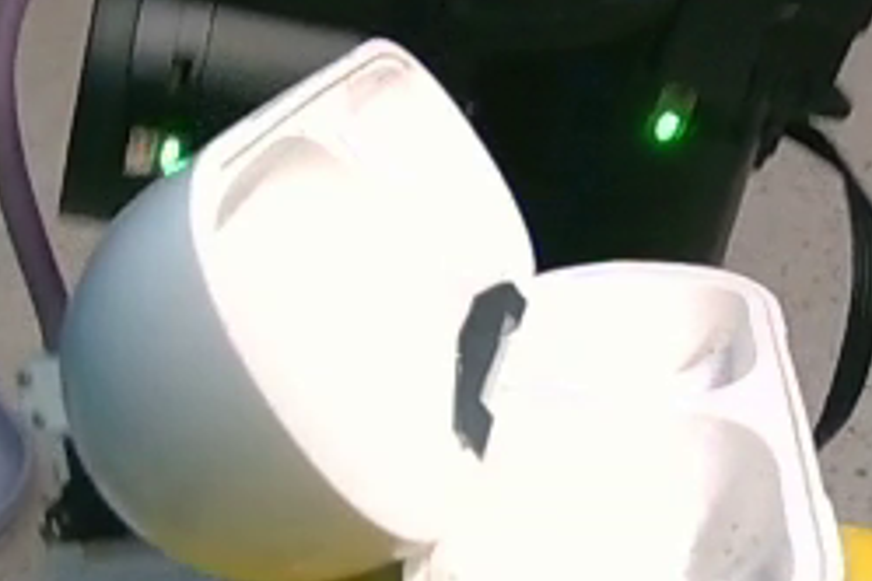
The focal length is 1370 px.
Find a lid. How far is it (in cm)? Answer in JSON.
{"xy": [267, 393], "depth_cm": 5.5}
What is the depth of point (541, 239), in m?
0.249
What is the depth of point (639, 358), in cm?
8.9
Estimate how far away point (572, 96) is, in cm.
24.0
